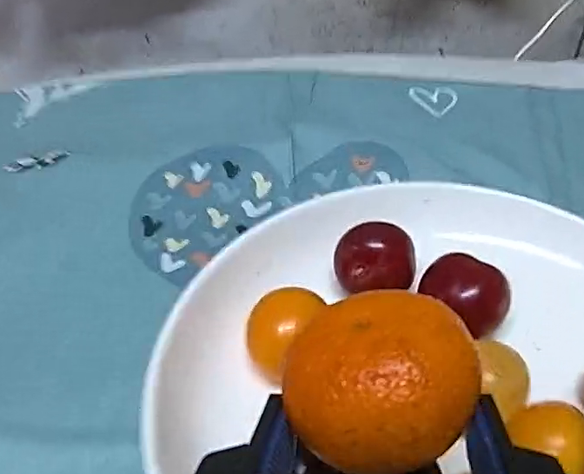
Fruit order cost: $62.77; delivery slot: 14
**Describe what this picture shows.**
A gripper holds an orange citrus fruit over a white dish containing dark red and yellow-orange fruits, set on a blue-green cloth with heart designs.

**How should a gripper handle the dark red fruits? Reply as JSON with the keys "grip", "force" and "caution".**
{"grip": "close the fingers on opposite sides of one fruit", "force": "gentle", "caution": "the skin is smooth and the fruit may roll or bruise"}

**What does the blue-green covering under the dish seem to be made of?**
It seems to be made of fabric.

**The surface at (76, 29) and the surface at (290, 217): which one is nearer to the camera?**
the surface at (290, 217)

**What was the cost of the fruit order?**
It was $62.77.

